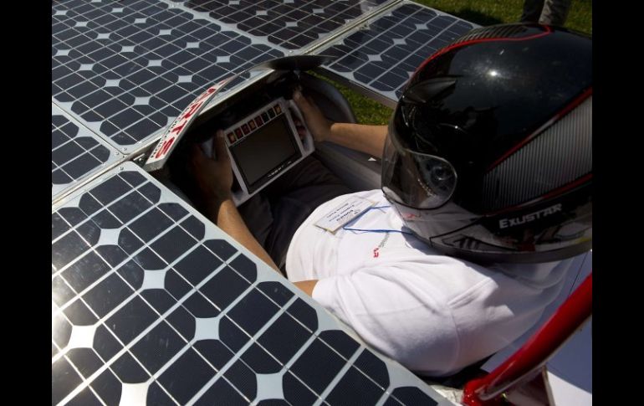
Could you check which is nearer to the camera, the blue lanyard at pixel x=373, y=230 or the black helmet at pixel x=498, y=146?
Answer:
The black helmet
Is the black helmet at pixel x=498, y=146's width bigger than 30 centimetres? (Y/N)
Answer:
N
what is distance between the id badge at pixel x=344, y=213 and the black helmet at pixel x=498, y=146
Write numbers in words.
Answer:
Thirty-four centimetres
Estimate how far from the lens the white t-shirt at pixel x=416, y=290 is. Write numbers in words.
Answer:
Sixty-one centimetres
